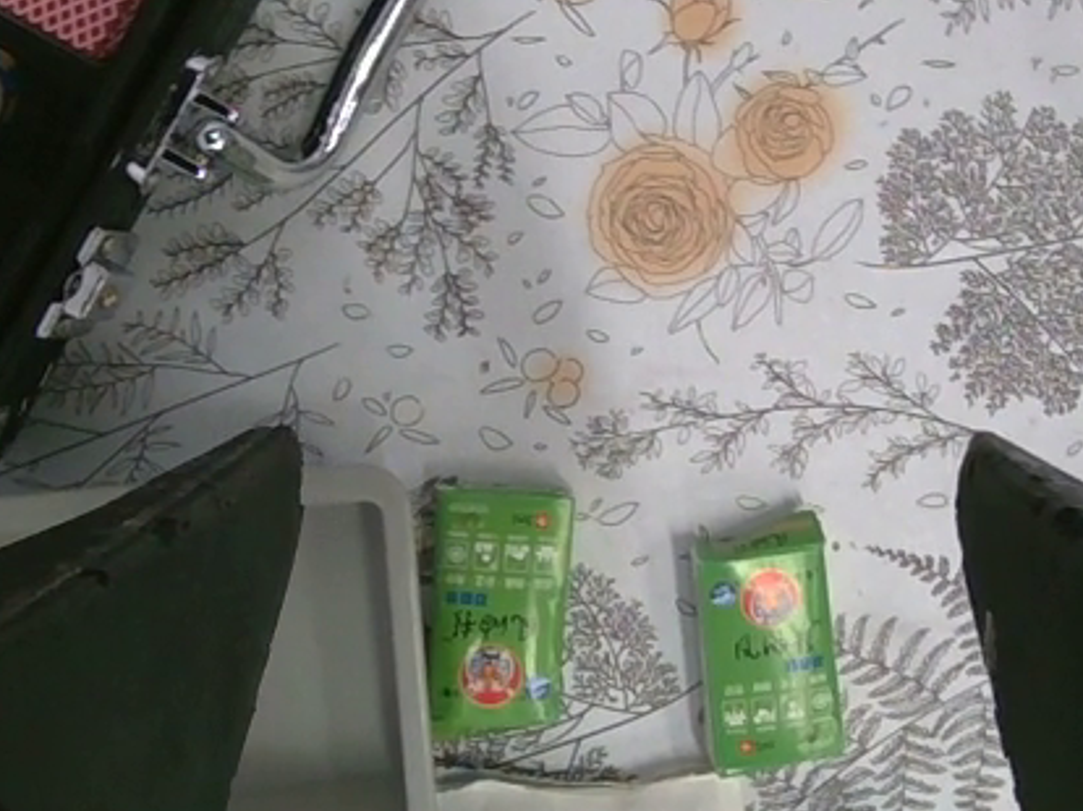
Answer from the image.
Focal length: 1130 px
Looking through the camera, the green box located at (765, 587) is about 28.9 cm away.
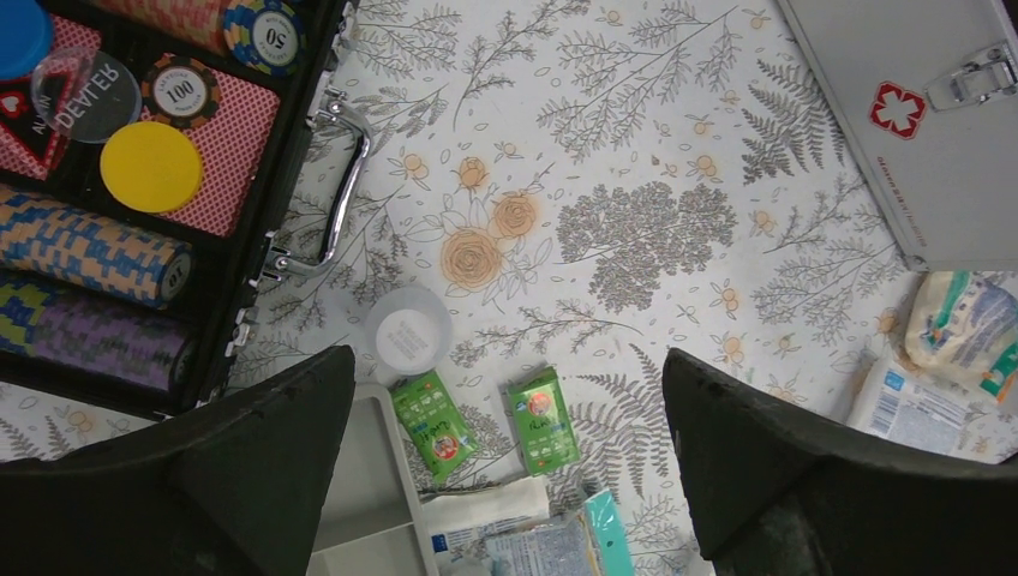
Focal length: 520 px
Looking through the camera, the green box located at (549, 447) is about 33.4 cm away.
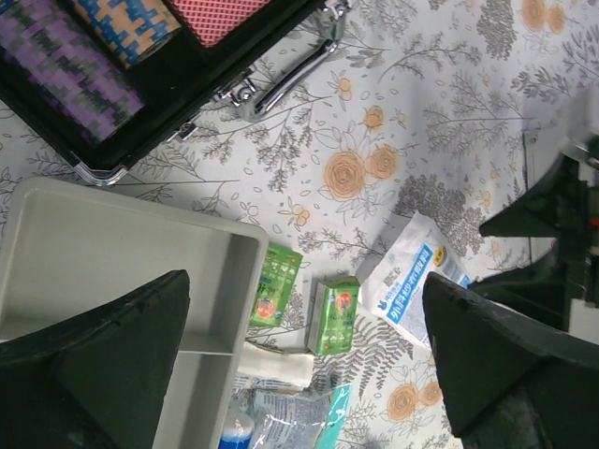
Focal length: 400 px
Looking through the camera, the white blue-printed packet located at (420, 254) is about 36.3 cm away.
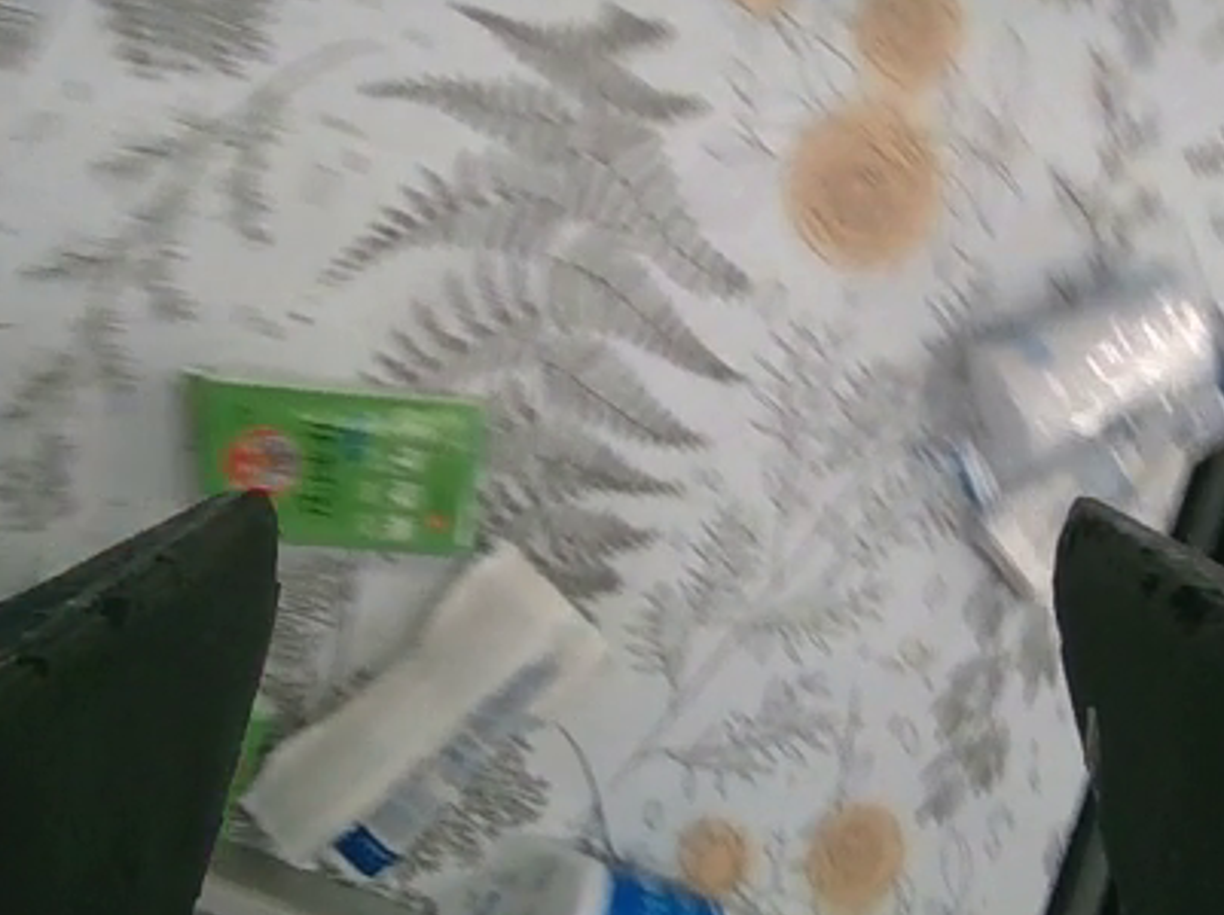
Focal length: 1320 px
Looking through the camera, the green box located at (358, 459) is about 28.4 cm away.
